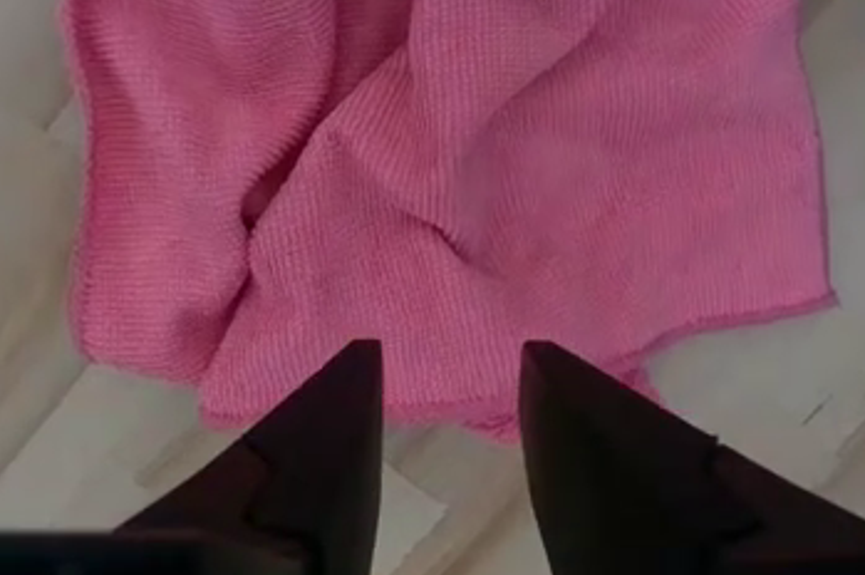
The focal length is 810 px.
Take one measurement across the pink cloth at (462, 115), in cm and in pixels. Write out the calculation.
True span ≈ 19.8 cm
Edges: (87, 115), (811, 115)
Span in the image = 811 - 87 = 724 px
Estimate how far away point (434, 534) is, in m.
0.25
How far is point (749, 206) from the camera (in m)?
0.23
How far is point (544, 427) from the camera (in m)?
0.09
